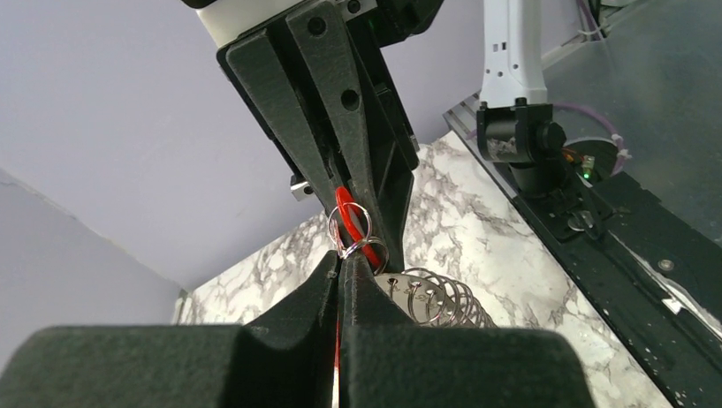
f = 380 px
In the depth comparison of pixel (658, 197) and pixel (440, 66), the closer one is pixel (658, 197).
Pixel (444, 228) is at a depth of 583 millimeters.
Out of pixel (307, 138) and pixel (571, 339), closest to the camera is pixel (307, 138).
